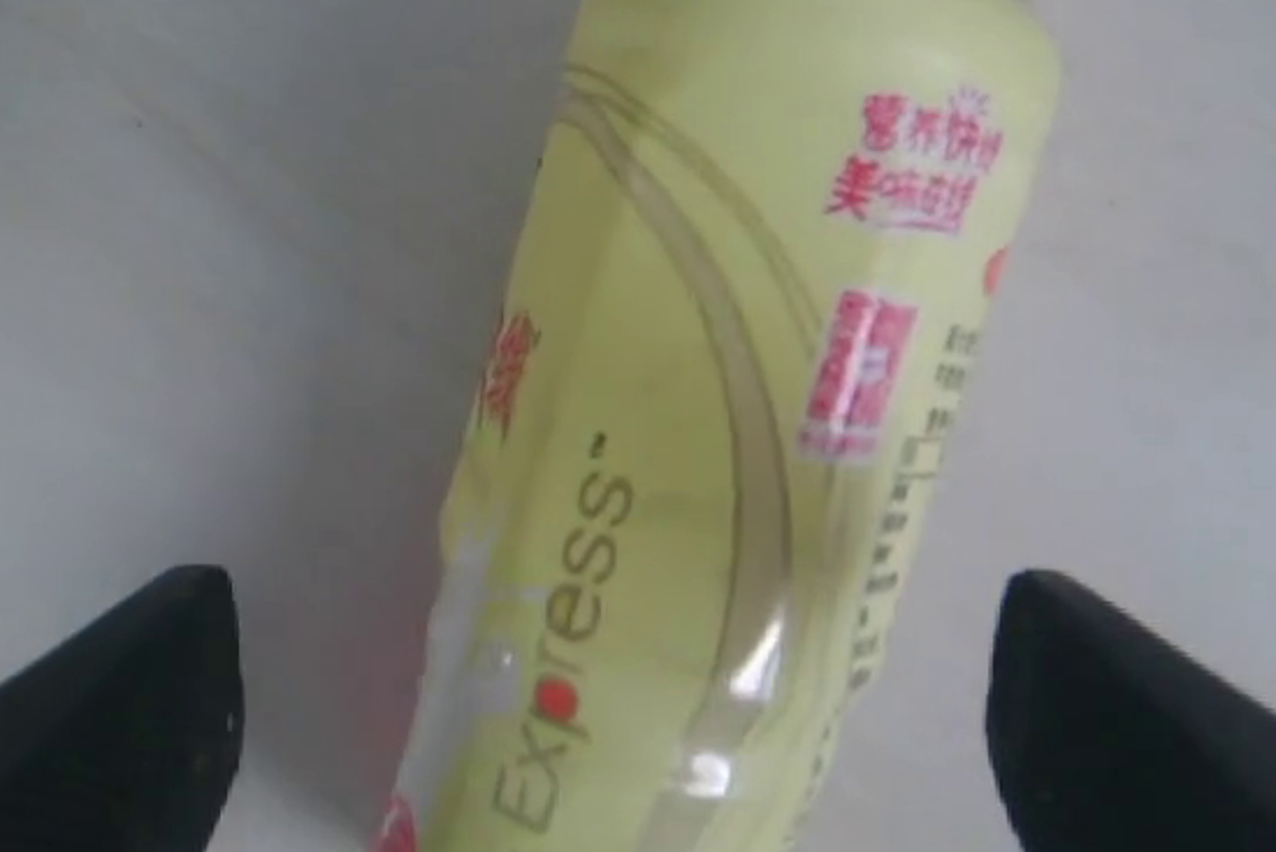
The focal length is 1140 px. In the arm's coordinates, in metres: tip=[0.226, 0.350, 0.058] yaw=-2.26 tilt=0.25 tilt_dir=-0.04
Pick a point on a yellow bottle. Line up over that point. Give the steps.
Yellow bottle: at (736, 426)
Going straight down, the gripper lands at: (643, 599)
Offset right in the picture ≈ 0.010 m
Offset up in the picture ≈ 0.021 m
Picture right, in the arm's axes = (cos(yaw), sin(yaw)) = (cos(-2.26), sin(-2.26)) = (-0.636, -0.772)
Picture up, in the arm's axes = (-sin(yaw), cos(yaw)) = (0.772, -0.636)
Move = offset right × picture right + offset up × picture up = 0.010 × (-0.636, -0.772) + 0.021 × (0.772, -0.636) = (0.010, -0.021) m
New position = tip + move = (0.226, 0.350) + (0.010, -0.021) = (0.236, 0.329) m
Distance to move = √(0.010² + (-0.021)²) = 0.023 m
Lined up already (within 0.02 m)? 0.023 ≥ 0.02, so no
